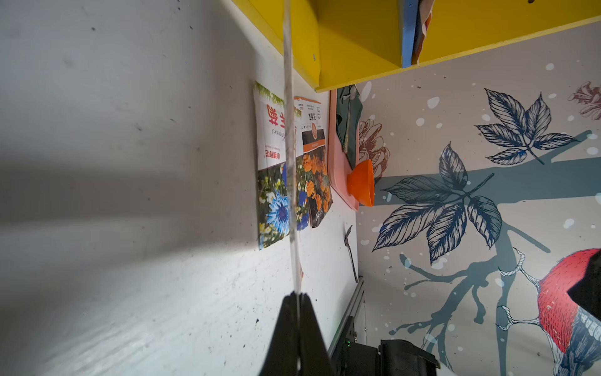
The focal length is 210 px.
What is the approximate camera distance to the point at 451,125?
0.613 m

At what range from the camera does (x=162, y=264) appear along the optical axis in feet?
0.375

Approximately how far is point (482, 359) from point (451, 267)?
0.225 m

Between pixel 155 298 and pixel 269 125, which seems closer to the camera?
pixel 155 298

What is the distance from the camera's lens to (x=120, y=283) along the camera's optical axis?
0.317ft

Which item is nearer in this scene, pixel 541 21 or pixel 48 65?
pixel 48 65

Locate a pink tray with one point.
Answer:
[334, 157]

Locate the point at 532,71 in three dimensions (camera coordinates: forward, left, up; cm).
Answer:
(54.1, -60.5, 26.9)

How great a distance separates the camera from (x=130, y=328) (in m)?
0.099

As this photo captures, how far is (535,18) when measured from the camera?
244mm

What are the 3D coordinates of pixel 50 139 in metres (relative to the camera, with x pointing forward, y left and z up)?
(0.079, 0.092, 0.015)

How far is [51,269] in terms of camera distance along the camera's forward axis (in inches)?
3.06

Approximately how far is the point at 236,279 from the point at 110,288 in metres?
0.084

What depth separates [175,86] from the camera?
4.93 inches

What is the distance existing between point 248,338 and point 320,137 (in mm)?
281

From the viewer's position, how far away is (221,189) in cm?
15.6

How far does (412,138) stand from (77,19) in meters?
0.729
